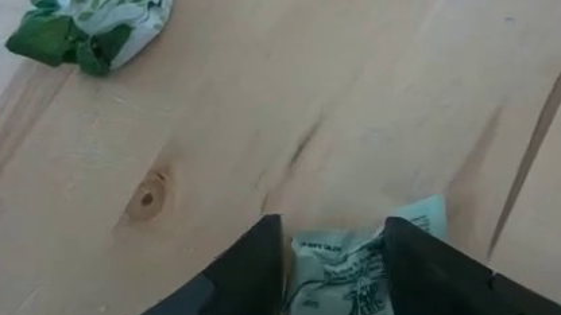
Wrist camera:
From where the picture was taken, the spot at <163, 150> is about 5 inches away.
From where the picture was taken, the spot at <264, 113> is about 5 inches away.
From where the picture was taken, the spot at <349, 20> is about 5 inches away.
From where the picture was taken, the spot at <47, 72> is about 5 inches away.
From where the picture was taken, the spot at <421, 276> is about 3 inches away.
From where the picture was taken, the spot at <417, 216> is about 4 inches away.
